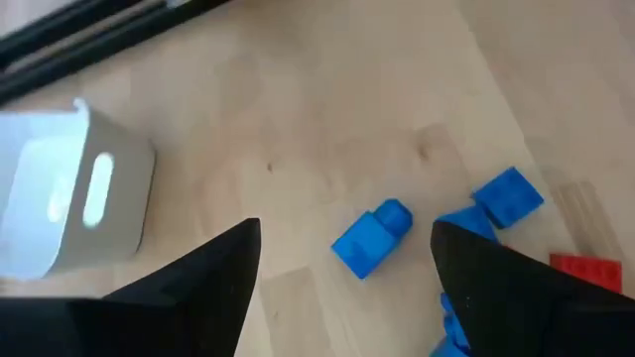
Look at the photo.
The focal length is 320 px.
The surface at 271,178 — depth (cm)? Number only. 29.1
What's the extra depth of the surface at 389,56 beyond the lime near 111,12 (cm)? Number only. not found
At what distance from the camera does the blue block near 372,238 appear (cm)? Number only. 23.2
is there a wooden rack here nope
